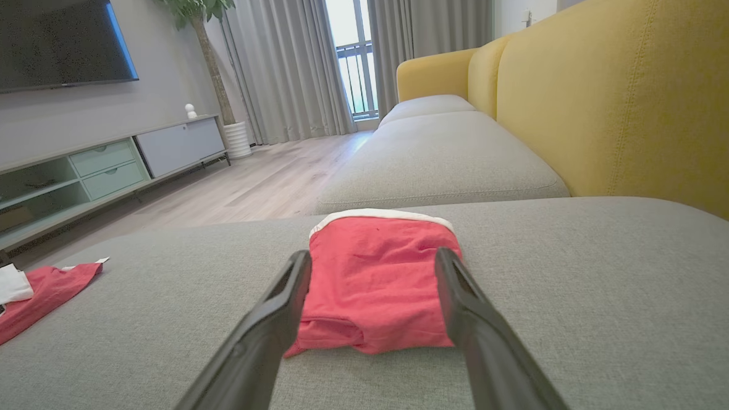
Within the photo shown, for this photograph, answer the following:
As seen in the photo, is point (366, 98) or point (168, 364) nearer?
point (168, 364)

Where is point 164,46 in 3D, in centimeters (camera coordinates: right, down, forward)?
(-185.4, -146.9, 291.7)

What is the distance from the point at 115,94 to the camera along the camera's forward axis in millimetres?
2427

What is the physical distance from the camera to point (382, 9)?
3386 mm

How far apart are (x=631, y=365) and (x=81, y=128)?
118.44 inches

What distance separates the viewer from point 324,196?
0.73 meters

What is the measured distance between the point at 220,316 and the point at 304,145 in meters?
3.41

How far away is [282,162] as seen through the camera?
9.487 ft

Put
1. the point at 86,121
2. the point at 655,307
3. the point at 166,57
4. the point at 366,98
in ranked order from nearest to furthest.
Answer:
the point at 655,307 < the point at 86,121 < the point at 166,57 < the point at 366,98

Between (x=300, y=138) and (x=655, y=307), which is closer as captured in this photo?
(x=655, y=307)

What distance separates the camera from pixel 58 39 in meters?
1.98

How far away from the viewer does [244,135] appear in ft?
11.27

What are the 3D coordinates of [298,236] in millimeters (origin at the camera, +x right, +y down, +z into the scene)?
(-93, 44, 429)

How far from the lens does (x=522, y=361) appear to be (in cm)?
6.2

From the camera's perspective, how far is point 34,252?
1.71 metres

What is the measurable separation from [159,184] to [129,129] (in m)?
0.52

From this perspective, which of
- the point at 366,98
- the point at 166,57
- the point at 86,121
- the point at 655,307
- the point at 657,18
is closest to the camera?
the point at 655,307

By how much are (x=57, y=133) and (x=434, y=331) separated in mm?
2819

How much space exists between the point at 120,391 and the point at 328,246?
0.695 feet

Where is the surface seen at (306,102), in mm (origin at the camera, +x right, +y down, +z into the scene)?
(-713, -1253, 3894)

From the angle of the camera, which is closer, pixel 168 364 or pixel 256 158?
pixel 168 364

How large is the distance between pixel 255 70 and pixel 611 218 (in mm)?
4192

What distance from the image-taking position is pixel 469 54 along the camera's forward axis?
2.56 meters
